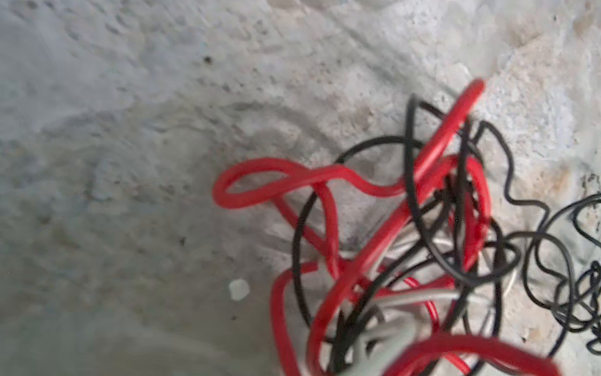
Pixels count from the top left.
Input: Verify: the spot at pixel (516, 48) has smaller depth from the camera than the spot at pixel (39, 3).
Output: no
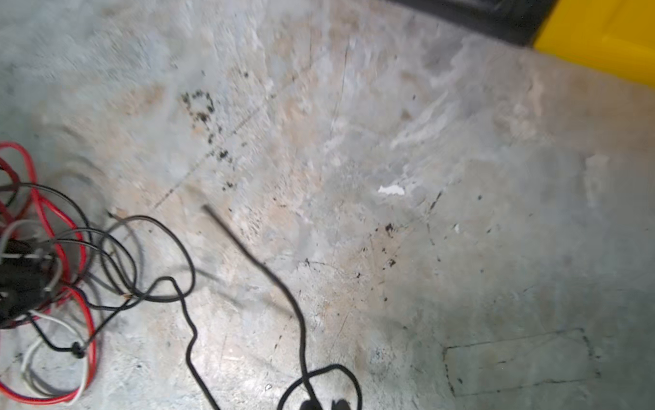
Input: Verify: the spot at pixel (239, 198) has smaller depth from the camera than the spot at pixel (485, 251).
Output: no
